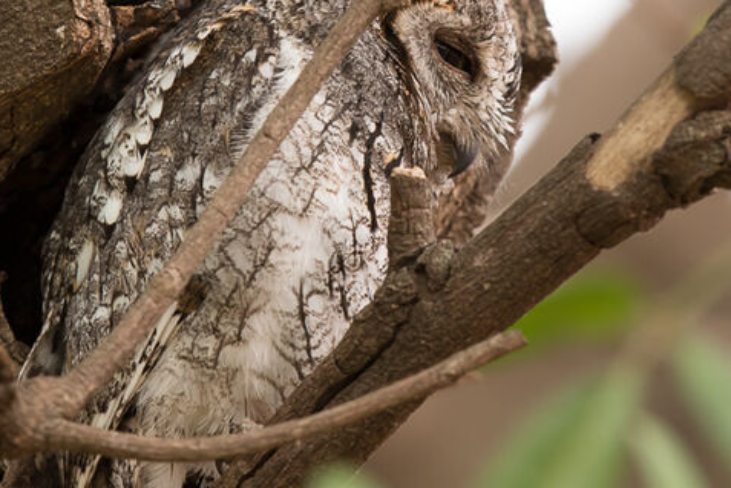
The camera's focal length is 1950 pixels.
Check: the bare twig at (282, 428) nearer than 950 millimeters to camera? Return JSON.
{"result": true}
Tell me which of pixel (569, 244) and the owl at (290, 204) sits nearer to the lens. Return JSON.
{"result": "pixel (569, 244)"}
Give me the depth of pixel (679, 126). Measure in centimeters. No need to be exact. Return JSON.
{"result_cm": 43}
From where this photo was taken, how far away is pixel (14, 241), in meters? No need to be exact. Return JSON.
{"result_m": 0.60}
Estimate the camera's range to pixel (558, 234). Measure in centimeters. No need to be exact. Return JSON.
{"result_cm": 44}
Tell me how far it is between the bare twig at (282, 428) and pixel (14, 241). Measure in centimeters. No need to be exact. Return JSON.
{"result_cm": 23}
